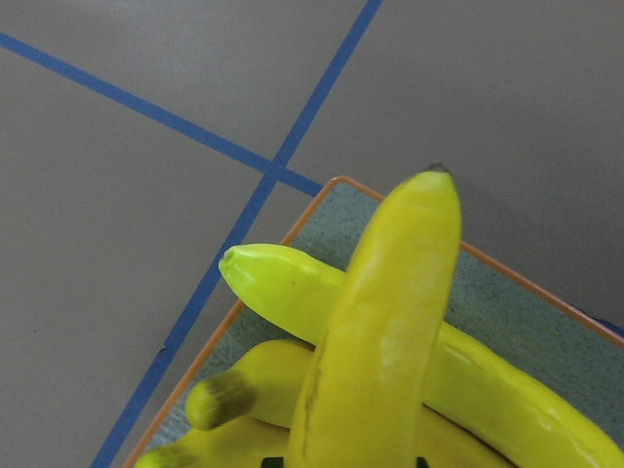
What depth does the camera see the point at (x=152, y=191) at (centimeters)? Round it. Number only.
31
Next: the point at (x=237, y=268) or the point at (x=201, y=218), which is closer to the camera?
point at (x=237, y=268)
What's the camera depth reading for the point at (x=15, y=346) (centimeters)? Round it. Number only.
29
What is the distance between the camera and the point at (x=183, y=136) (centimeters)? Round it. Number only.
32
